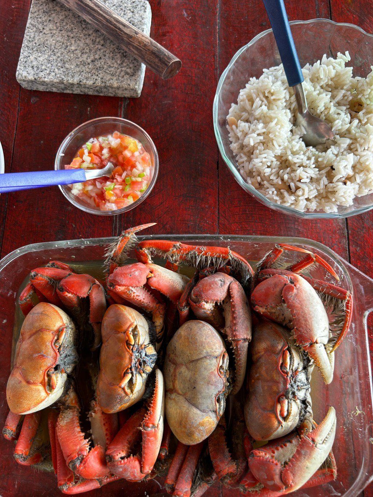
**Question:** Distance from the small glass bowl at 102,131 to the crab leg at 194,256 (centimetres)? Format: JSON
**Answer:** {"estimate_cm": 15.1}

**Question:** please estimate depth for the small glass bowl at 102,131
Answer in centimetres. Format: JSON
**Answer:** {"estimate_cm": 49.5}

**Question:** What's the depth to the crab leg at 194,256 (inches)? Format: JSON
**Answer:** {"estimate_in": 16.4}

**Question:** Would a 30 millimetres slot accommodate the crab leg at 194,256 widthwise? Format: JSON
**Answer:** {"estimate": true}

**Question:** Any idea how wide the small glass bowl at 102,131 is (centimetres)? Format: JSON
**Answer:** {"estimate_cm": 8.5}

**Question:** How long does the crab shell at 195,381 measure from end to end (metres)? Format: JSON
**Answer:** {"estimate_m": 0.081}

